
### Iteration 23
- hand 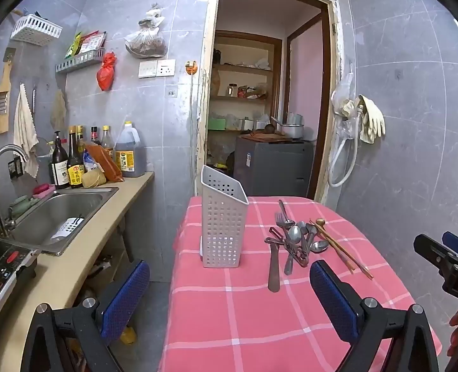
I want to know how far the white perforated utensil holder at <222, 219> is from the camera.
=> Approx. 30.9 cm.
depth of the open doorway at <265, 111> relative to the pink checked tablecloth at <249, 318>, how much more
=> Approx. 195.7 cm.

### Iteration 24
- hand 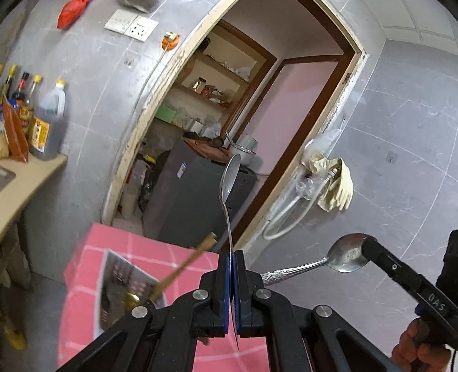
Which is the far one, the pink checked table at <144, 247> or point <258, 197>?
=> Point <258, 197>.
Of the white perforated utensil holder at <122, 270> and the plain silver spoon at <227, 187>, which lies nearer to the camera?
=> The plain silver spoon.
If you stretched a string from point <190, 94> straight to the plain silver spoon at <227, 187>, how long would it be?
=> Approx. 198.1 cm.

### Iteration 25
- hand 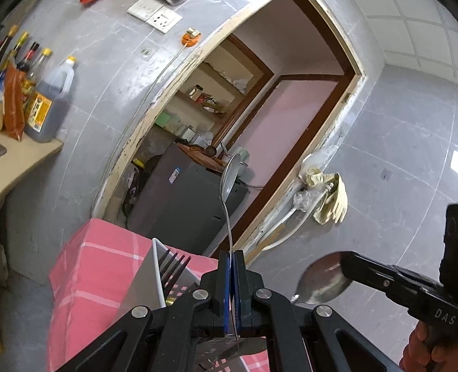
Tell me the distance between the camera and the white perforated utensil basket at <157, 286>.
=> Approx. 9.1 cm.
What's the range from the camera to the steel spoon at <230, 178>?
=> Approx. 13.2 cm.
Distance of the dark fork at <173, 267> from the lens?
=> Approx. 14.2 cm.
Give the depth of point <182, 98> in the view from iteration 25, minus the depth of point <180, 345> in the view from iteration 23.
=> 162.2 cm.
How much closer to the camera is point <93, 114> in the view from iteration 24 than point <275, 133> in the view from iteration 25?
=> 98.9 cm.
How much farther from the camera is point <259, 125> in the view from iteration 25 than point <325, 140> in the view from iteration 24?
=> 86.7 cm.
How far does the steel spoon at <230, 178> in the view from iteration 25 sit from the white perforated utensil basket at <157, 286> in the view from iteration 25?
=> Approx. 8.2 cm.
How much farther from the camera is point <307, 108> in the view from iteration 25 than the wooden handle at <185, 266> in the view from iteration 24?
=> 113.8 cm.
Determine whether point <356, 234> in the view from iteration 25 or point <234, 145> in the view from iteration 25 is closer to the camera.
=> Point <356, 234> in the view from iteration 25.
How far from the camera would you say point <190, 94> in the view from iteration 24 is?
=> Approx. 183.1 cm.
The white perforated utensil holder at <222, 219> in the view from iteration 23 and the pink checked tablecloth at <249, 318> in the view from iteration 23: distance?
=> Approx. 15.9 cm.
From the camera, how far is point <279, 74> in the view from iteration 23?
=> Approx. 189.0 cm.
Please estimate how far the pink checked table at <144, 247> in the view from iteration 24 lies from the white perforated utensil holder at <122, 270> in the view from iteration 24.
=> Approx. 24.2 cm.
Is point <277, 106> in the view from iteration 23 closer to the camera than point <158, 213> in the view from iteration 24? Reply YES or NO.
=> NO.
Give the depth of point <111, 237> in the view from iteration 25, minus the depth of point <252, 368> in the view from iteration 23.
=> 15.7 cm.
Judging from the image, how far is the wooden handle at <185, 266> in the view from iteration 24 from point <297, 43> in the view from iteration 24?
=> Approx. 228.2 cm.
